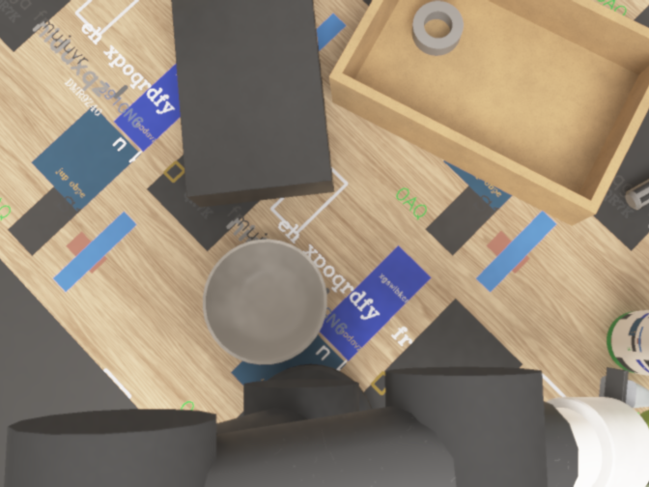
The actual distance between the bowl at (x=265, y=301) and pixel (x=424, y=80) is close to 31 centimetres.
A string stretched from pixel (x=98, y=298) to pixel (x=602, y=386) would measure 52 centimetres.
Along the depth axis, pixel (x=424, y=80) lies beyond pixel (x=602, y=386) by 19 centimetres.
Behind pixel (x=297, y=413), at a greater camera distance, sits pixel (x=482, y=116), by 19 centimetres.
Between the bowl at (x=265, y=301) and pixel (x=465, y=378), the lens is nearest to pixel (x=465, y=378).
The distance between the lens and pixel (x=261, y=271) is 72 centimetres.
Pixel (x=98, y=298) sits 73 centimetres from the camera.
